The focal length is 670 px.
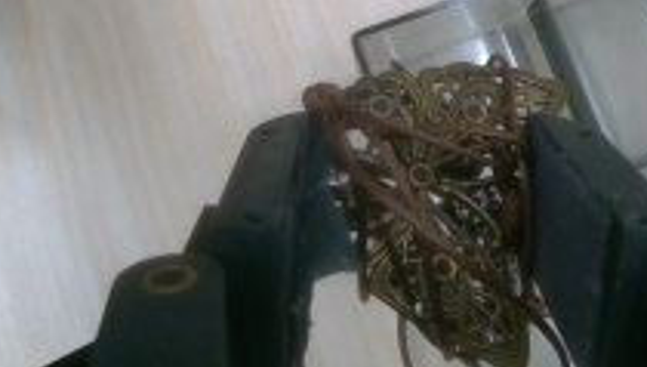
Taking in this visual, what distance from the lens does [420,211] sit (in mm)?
95

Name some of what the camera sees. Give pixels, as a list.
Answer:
- brown cord (442,205)

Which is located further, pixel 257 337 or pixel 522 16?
pixel 522 16

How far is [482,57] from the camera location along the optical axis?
22.0 cm

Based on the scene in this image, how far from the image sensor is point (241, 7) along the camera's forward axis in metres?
0.23

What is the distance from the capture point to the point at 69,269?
230mm

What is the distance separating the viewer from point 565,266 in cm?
8.4

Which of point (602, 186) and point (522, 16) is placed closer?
point (602, 186)

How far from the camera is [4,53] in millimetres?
235

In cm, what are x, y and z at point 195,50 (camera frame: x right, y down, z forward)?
(-4.4, -4.6, 23.0)

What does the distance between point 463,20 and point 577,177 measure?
12.6 cm

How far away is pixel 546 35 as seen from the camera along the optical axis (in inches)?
8.59

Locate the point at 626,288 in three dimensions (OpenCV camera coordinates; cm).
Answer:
(3.2, 1.1, 7.1)

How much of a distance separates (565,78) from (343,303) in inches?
4.12

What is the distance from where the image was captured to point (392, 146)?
9.8cm

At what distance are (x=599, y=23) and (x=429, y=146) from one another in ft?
0.51

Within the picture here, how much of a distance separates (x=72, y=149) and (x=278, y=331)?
17.7 centimetres

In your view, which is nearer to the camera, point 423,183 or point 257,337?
point 257,337
